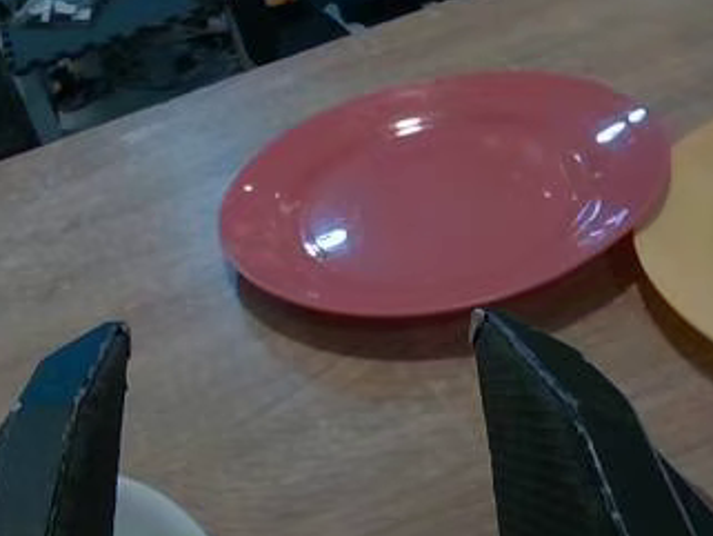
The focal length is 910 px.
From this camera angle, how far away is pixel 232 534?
307 millimetres

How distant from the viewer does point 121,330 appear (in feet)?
0.353

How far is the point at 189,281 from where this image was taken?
0.435 m

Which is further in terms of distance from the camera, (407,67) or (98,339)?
(407,67)

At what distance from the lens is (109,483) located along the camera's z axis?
0.307ft

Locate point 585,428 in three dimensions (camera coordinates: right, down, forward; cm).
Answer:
(2.0, 1.4, 8.8)

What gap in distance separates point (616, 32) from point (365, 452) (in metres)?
0.338

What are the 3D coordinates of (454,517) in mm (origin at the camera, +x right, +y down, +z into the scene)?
(30, 78, 298)

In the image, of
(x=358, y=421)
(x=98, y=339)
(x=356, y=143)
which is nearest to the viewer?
(x=98, y=339)

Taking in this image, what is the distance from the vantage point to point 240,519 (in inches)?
12.27

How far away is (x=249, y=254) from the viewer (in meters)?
0.412

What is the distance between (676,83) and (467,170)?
0.124 meters

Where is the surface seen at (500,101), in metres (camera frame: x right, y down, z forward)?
(0.073, -0.086, 0.481)

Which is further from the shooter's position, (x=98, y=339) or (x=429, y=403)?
(x=429, y=403)

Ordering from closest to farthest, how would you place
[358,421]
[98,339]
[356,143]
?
[98,339], [358,421], [356,143]

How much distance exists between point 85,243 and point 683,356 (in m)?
0.302

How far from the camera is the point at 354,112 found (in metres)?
0.496

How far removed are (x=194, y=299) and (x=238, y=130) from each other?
167 mm

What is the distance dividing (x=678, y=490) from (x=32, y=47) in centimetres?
166.2

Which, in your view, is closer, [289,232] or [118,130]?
[289,232]

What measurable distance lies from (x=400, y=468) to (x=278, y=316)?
0.105 metres

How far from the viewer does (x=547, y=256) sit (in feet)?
1.265

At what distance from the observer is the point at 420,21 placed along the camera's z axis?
25.13 inches
